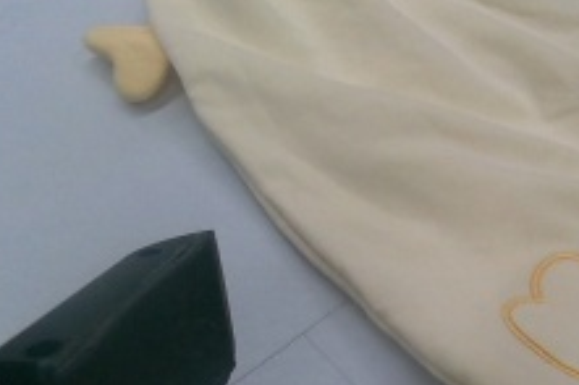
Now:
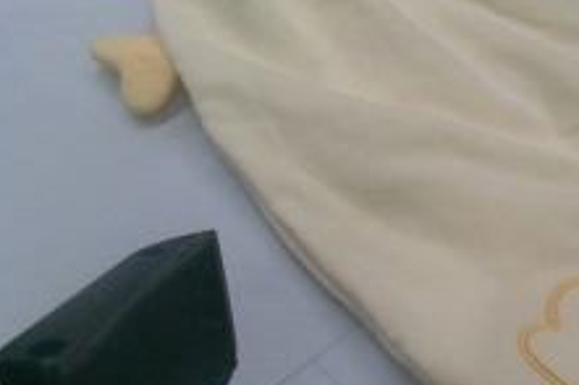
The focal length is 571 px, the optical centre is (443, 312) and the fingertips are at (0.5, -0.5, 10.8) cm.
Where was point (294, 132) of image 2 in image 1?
[284, 116]
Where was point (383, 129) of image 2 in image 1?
[371, 112]
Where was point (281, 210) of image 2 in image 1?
[272, 192]
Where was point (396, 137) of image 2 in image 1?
[384, 120]
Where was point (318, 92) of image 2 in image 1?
[308, 78]
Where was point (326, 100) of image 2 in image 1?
[315, 86]
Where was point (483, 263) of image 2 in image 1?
[468, 240]
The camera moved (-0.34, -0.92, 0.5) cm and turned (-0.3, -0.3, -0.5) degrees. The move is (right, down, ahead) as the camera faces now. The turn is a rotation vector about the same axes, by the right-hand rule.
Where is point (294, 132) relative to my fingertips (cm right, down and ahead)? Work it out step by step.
Match in image 1: (284, 116)
Lens distortion: small
Without the rotation = (284, 116) rotated by (0.3, 0.3, 0.5) degrees = (289, 112)
Parallax in y = 112 - 132 = -20 px
Pixels from centre = 112 - 312 = -200 px
Depth = (focal length * move down - pixels from centre * move ahead) / parallax = (571 * (-0.92) - (-200) * 0.5) / (-20) = (-525.32 - (-100)) / (-20) = -425.32 / (-20) = 21.3 cm
Right of the camera = (x - centre x) * depth / focal length = (294 - 443) * 21.3 / 571 = -5.6 cm
Down from the camera = (y - centre y) * depth / focal length = (132 - 312) * 21.3 / 571 = -6.7 cm
Offset = (right, down, depth) - fingertips = (-5.6, -6.7, 21.3) - (0.5, -0.5, 10.8) = (-6.1, -6.2, 10.5) cm
Would closing now pinch that exact spot? no
